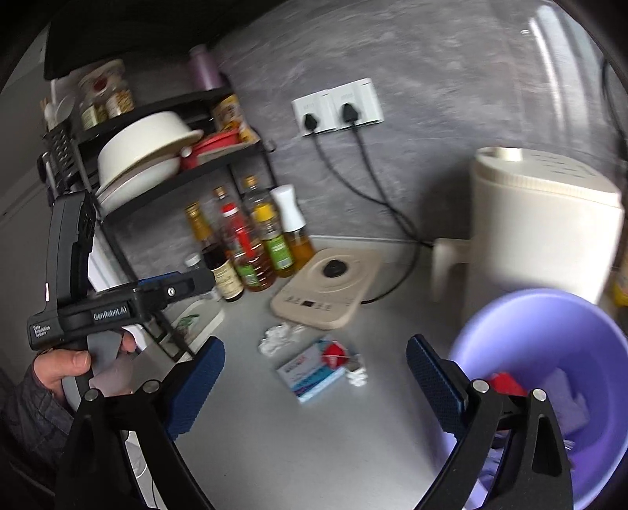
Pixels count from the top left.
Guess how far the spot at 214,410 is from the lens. 318 mm
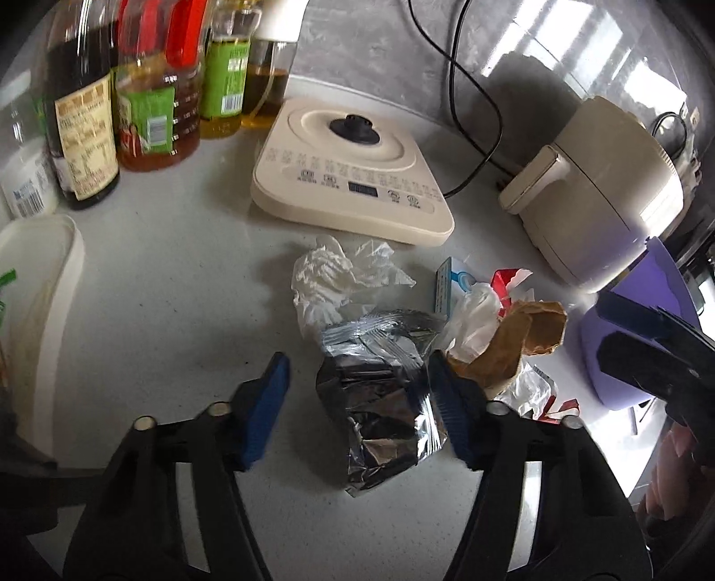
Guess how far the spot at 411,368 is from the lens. 115 mm
